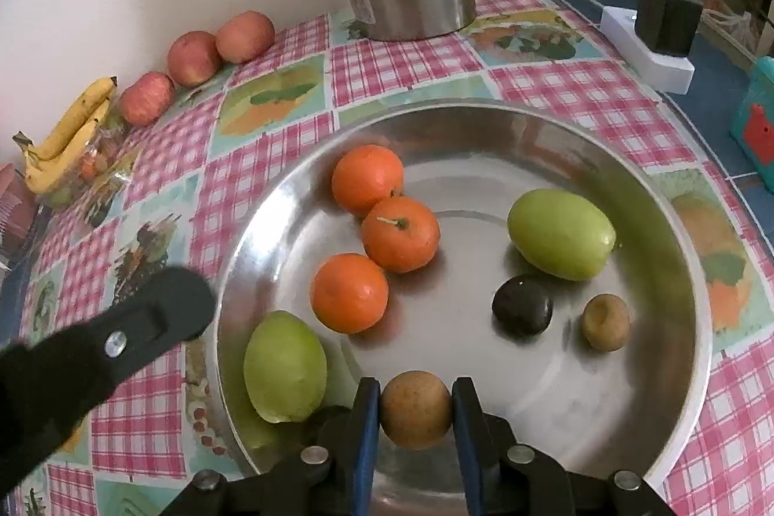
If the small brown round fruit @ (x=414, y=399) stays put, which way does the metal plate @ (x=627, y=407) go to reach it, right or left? left
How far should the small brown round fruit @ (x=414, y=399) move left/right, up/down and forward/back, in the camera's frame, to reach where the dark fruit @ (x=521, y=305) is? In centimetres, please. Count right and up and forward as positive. (+4.6, +2.8, +4.0)
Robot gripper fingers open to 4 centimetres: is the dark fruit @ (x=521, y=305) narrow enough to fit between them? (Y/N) Y
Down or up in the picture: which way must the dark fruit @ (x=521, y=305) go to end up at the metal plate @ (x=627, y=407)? down
